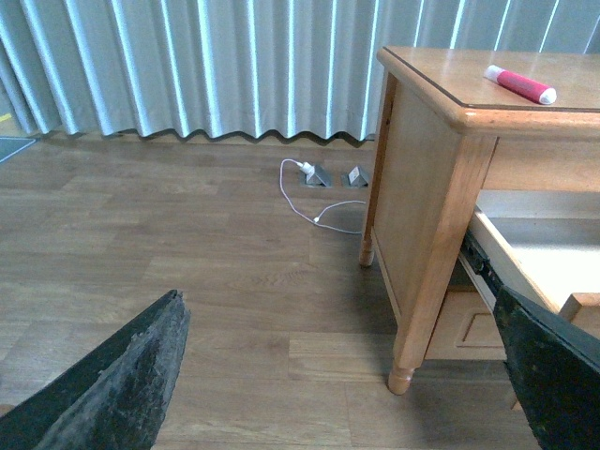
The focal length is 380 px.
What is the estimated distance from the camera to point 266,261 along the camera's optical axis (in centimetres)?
99.8

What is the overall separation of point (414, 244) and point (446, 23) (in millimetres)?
1301

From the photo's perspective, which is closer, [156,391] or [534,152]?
[156,391]

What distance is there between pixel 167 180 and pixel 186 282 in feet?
2.005

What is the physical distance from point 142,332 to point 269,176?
4.527 ft

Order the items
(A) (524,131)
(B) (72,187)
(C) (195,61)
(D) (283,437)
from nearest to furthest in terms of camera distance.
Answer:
(A) (524,131) → (D) (283,437) → (B) (72,187) → (C) (195,61)

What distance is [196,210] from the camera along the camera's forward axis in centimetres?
121.4

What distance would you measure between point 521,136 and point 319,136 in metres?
1.485

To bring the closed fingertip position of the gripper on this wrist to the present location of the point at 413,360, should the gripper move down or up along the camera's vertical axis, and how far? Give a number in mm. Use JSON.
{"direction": "down", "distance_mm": 189}

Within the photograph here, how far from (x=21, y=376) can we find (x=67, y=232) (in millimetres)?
502

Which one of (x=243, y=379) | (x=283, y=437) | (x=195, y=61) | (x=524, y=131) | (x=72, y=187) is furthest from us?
(x=195, y=61)

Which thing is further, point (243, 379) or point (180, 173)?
point (180, 173)

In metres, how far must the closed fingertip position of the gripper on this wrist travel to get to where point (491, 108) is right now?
0.349

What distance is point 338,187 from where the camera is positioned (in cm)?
137.2

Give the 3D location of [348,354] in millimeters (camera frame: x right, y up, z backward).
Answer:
(97, -249, -746)

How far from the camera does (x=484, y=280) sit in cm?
42.4

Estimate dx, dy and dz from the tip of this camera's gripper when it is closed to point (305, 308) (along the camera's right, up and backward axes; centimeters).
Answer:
(0.4, -15.8, -75.2)

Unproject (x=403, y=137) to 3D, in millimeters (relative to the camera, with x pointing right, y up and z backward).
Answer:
(169, 151, -606)

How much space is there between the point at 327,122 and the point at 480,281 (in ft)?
4.459

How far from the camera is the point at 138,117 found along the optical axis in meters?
1.630

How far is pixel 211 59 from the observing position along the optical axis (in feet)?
4.943

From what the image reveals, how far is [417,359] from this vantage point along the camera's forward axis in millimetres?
601

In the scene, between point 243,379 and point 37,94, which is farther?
point 37,94

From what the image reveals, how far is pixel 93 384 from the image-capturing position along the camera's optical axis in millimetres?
66

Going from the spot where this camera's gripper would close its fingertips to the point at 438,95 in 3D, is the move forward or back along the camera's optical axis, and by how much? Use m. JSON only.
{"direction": "forward", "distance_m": 0.307}

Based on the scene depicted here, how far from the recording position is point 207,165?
1512 mm

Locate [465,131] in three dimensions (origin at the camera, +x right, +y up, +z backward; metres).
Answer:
(0.164, 0.098, -0.369)
